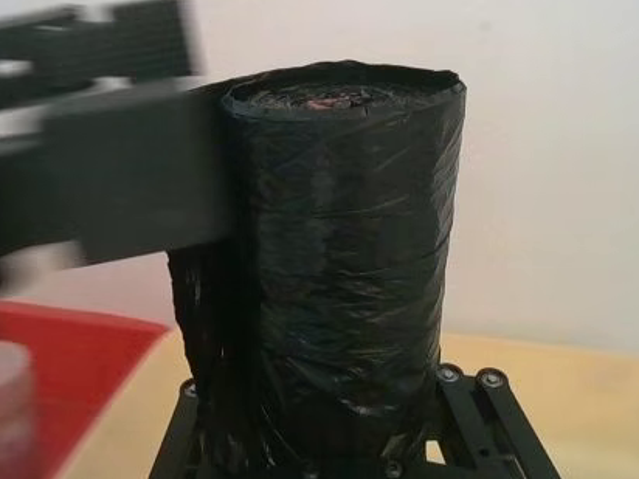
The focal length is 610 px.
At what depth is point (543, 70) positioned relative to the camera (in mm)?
399

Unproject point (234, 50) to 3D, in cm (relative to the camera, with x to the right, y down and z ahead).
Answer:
(-5.8, -13.1, 41.4)

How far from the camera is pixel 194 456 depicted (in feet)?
0.44

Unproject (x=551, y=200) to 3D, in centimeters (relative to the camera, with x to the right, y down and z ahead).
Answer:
(16.3, -2.8, 43.2)

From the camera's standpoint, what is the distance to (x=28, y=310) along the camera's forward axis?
0.42 m

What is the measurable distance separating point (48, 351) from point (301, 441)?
357mm

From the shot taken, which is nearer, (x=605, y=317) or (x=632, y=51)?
(x=632, y=51)

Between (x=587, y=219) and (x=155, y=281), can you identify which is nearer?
(x=587, y=219)

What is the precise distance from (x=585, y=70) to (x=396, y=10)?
0.13 m

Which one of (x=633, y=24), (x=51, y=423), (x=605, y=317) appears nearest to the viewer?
(x=633, y=24)

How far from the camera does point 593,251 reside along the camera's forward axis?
0.44m

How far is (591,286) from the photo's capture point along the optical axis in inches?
17.83

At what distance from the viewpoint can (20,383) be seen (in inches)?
13.37

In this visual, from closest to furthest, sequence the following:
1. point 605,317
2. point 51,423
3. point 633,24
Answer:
1. point 633,24
2. point 51,423
3. point 605,317

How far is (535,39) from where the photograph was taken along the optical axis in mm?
393

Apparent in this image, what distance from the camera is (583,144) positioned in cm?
41.5

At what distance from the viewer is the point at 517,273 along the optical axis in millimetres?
454

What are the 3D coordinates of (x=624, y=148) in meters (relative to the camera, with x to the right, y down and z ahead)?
(0.207, -0.062, 0.413)

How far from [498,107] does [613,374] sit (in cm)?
19.4

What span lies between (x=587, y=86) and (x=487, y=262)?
141mm

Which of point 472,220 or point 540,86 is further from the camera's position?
point 472,220

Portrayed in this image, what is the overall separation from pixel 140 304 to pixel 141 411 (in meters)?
0.15

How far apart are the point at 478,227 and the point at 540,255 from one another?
50mm
